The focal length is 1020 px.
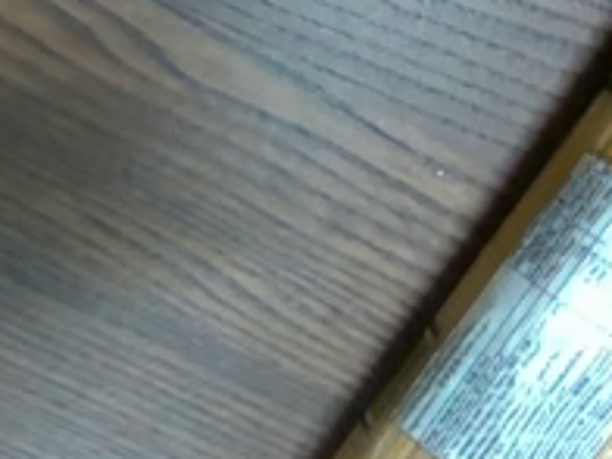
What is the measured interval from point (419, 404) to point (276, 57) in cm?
9.2

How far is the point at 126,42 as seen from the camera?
243mm

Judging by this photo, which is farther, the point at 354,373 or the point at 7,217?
the point at 354,373

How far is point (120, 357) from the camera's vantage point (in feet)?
0.878

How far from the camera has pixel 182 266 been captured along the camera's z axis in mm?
264

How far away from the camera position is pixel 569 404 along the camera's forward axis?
0.258 m

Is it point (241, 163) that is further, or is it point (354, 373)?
point (354, 373)

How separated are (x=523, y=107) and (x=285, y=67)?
0.062 meters

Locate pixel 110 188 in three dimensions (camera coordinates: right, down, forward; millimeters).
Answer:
(-50, -10, 254)

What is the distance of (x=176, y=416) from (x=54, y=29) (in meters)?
0.108

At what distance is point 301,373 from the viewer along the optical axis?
0.916ft

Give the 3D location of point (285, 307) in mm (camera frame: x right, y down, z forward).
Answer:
(-6, 20, 272)

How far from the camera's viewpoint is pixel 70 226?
25.4 centimetres

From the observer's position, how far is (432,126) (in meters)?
0.266

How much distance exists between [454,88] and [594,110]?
33 millimetres

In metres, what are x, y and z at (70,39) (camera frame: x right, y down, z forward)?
(-0.058, -0.046, 0.240)

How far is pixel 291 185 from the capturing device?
263 millimetres

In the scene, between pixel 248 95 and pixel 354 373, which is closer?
pixel 248 95

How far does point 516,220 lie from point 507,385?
0.131 ft

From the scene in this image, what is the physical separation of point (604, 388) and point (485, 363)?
0.027 meters

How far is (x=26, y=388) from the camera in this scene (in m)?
0.265
